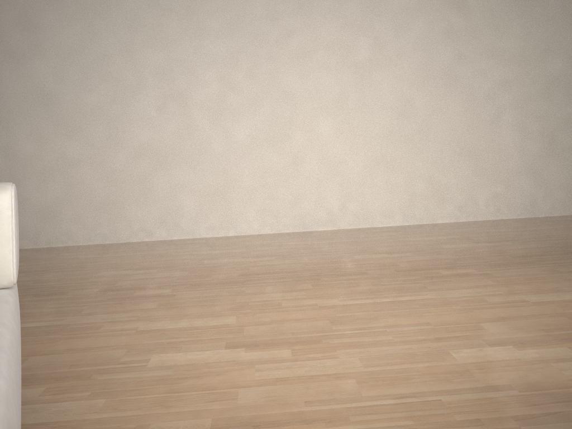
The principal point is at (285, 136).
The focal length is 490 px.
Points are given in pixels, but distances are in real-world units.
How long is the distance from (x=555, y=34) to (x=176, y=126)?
3396mm

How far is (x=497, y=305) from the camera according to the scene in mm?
1873

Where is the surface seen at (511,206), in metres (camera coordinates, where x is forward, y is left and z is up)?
(4.20, -1.94, -0.60)

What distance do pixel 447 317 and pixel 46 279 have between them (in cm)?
219

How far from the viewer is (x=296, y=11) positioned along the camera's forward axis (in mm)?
4189

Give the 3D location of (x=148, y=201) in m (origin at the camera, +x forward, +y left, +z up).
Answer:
(4.04, 1.13, -0.54)

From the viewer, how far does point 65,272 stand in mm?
2929

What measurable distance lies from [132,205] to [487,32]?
11.1 ft

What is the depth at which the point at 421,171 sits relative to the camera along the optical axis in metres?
4.18

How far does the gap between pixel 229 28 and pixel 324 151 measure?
1.32m

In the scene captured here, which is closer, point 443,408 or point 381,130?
point 443,408

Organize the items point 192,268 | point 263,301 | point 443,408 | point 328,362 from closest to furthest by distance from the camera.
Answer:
1. point 443,408
2. point 328,362
3. point 263,301
4. point 192,268

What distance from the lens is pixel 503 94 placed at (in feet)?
14.0

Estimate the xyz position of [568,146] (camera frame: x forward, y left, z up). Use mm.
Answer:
(4259, -2458, -86)

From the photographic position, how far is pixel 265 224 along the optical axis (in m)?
4.08

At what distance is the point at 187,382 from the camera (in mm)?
1342

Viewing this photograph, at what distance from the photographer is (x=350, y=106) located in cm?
417

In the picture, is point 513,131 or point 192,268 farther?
point 513,131

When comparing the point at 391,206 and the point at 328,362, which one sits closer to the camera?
the point at 328,362

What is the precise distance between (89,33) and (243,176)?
1755 millimetres

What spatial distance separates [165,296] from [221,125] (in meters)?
2.02

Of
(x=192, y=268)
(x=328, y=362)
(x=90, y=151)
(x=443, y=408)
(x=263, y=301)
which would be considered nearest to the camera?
(x=443, y=408)

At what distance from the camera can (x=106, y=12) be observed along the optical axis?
13.4ft
